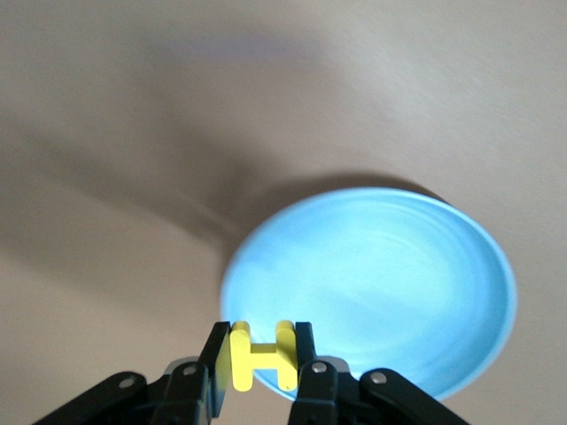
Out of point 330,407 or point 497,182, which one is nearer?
point 330,407

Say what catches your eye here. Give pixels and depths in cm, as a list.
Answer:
- blue plate [381, 284]: 24.8 cm

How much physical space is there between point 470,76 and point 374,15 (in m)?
0.065

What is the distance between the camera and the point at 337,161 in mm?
217

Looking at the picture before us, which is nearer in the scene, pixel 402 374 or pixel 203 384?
pixel 203 384

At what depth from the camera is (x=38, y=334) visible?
299mm

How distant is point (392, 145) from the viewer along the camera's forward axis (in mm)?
211

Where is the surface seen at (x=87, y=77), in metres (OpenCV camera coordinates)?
(-0.120, -0.083, 0.206)

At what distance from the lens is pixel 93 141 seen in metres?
0.222

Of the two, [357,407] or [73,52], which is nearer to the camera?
[357,407]

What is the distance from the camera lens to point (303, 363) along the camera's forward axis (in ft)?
0.401

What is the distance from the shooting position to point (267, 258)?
0.239m

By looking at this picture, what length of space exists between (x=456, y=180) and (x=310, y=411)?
18.0 cm

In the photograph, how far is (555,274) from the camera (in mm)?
239

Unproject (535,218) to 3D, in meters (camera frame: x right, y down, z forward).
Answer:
(0.165, 0.003, 0.224)

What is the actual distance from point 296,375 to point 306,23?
179 millimetres

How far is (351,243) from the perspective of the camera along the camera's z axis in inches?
9.26

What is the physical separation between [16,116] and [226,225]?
5.97 inches
